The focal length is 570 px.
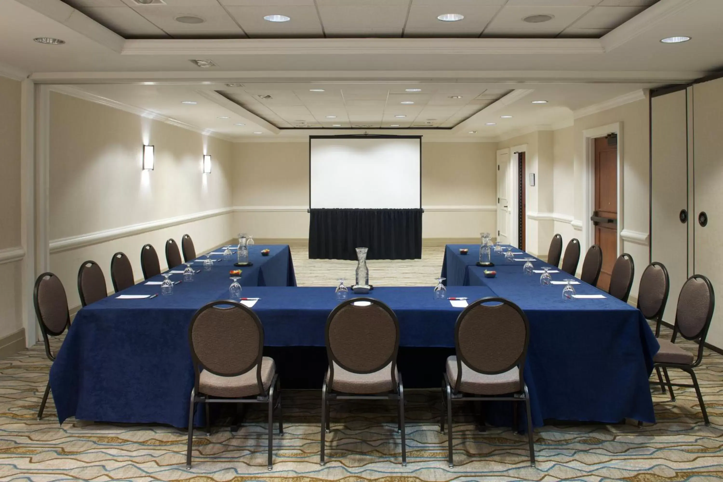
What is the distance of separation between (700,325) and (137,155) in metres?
7.25

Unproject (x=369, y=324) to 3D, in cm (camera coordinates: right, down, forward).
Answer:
(4, 44, 304)

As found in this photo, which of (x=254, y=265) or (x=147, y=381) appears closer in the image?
(x=147, y=381)

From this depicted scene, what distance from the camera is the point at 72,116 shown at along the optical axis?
21.1 feet

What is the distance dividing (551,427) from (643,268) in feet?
12.8

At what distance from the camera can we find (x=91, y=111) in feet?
22.6

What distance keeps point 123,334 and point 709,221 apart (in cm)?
507

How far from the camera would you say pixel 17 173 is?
17.7 ft

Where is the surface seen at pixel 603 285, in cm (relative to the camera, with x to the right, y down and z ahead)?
(349, 64, 827)

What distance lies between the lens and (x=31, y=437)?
3465mm

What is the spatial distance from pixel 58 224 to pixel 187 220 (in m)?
4.32

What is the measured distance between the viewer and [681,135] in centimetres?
570

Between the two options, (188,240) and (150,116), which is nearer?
(188,240)

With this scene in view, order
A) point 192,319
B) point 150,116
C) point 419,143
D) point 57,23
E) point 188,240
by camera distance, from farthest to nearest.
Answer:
1. point 419,143
2. point 150,116
3. point 188,240
4. point 57,23
5. point 192,319

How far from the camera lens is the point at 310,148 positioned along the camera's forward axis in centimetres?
1209

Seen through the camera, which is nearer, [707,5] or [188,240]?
[707,5]

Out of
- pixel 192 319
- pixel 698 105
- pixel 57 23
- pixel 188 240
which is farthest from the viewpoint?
pixel 188 240

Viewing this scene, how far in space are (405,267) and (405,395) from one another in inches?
261

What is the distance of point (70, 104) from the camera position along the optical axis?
21.0ft

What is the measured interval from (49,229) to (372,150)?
23.9ft

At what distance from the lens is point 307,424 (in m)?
3.65

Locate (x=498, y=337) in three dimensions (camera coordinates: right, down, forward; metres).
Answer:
(0.73, 0.51, 3.03)

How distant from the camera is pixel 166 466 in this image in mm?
3092
